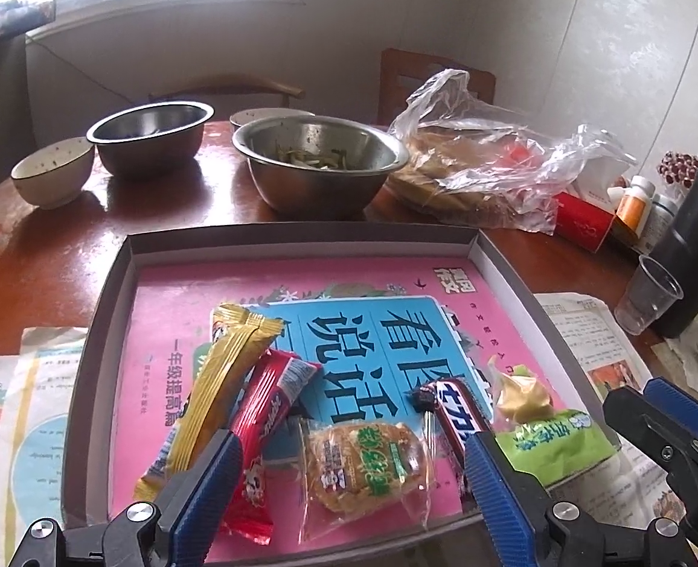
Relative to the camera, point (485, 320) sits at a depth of 28.0 cm.
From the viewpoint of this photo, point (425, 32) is 113.5 cm away.
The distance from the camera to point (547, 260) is 39.7 cm.
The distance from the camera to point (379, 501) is 13.9 cm.
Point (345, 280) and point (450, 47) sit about 135.2 cm from each other.
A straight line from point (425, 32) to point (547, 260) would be 117.2 cm long.
